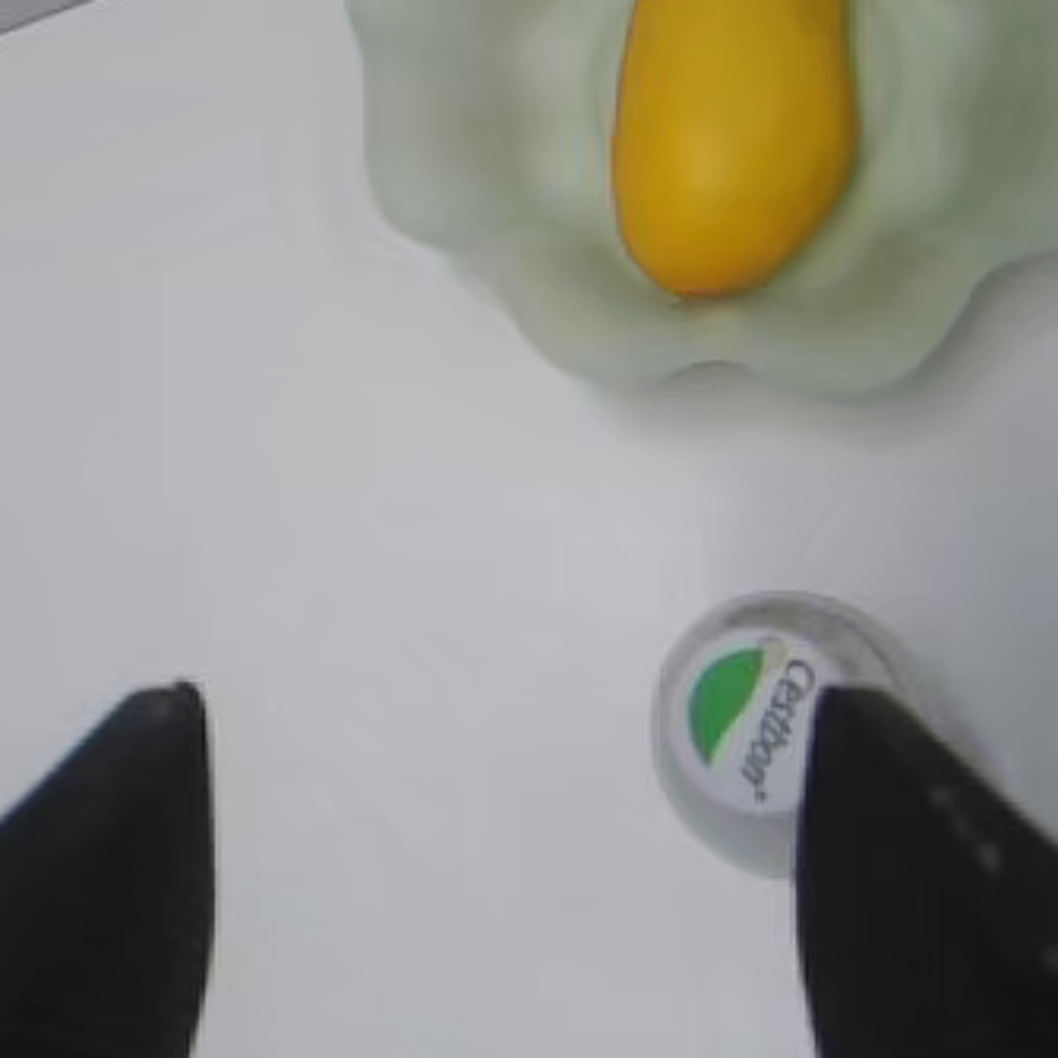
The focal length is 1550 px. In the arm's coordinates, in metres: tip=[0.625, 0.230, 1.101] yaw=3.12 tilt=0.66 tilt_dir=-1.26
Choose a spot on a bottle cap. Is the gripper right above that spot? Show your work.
Bottle cap: at (756, 727)
Spot straight below the gripper: (698, 787)
Error right in the image ≈ 0.010 m
Error up in the image ≈ 0.010 m
Image right, in the arm's axes = (cos(yaw), sin(yaw)) = (cos(3.12), sin(3.12)) = (-1.000, 0.022)
Image up, in the arm's axes = (-sin(yaw), cos(yaw)) = (-0.022, -1.000)
Move = error right * image right + error up * image up = 0.010 * (-1.000, 0.022) + 0.010 * (-0.022, -1.000) = (-0.010, -0.010) m
Goal = tip + move = (0.625, 0.230) + (-0.010, -0.010) = (0.615, 0.220) m
Length of the move = sqrt((-0.010)^2 + (-0.010)^2) = 0.014 m
Lined up (within 0.02 m)? 0.014 < 0.02, so yes
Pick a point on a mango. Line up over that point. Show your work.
Mango: at (734, 74)
Spot straight below the gripper: (698, 787)
Error right in the image ≈ 0.003 m
Error up in the image ≈ 0.184 m
Image right, in the arm's axes = (cos(yaw), sin(yaw)) = (cos(3.12), sin(3.12)) = (-1.000, 0.022)
Image up, in the arm's axes = (-sin(yaw), cos(yaw)) = (-0.022, -1.000)
Move = error right * image right + error up * image up = 0.003 * (-1.000, 0.022) + 0.184 * (-0.022, -1.000) = (-0.007, -0.184) m
Goal = tip + move = (0.625, 0.230) + (-0.007, -0.184) = (0.618, 0.046) m
Length of the move = sqrt((-0.007)^2 + (-0.184)^2) = 0.184 m
Lined up to begin with (within 0.02 m)? 0.184 >= 0.02, so no
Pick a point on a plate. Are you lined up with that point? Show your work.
Plate: at (465, 33)
Spot straight below the gripper: (698, 787)
Error right in the image ≈ -0.077 m
Error up in the image ≈ 0.216 m
Image right, in the arm's axes = (cos(yaw), sin(yaw)) = (cos(3.12), sin(3.12)) = (-1.000, 0.022)
Image up, in the arm's axes = (-sin(yaw), cos(yaw)) = (-0.022, -1.000)
Move = error right * image right + error up * image up = -0.077 * (-1.000, 0.022) + 0.216 * (-0.022, -1.000) = (0.072, -0.218) m
Goal = tip + move = (0.625, 0.230) + (0.072, -0.218) = (0.697, 0.012) m
Length of the move = sqrt(0.072^2 + (-0.218)^2) = 0.230 m
Lined up (within 0.02 m)? 0.230 >= 0.02, so no
